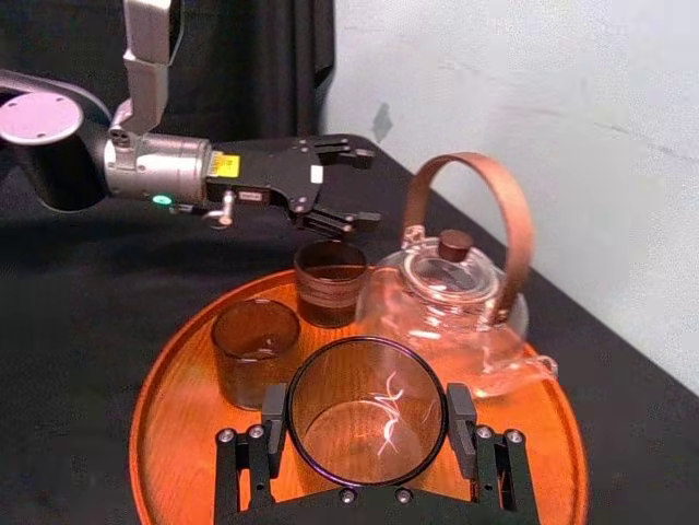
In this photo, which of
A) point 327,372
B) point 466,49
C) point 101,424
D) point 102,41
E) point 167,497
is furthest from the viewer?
point 102,41

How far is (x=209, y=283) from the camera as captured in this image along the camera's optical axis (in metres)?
0.461

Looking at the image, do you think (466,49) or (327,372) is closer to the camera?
(327,372)

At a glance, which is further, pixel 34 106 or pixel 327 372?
pixel 34 106

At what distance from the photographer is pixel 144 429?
0.311 metres

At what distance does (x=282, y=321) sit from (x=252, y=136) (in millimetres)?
857

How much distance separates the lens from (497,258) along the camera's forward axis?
539 mm

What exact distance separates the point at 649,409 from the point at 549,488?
0.136 m

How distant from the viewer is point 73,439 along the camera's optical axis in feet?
1.008

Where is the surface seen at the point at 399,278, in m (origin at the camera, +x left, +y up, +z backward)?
(-0.039, -0.008, -0.356)

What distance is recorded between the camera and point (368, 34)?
32.03 inches

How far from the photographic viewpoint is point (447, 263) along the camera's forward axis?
0.341 meters

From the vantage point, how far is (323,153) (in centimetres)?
40.7

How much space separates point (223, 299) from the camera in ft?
1.366

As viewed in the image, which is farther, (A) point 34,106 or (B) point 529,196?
(B) point 529,196

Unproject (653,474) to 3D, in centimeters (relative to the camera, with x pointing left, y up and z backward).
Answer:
(-22.4, -15.2, -31.5)

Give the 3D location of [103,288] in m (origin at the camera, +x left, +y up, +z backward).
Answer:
(0.258, -0.020, -0.443)

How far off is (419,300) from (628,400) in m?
0.209

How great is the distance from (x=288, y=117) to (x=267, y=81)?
0.307 feet

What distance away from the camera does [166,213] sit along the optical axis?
1.884 feet

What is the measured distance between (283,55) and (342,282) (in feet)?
2.530

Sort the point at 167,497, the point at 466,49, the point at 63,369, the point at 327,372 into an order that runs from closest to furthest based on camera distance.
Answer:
1. the point at 327,372
2. the point at 167,497
3. the point at 63,369
4. the point at 466,49

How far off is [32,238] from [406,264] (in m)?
0.454
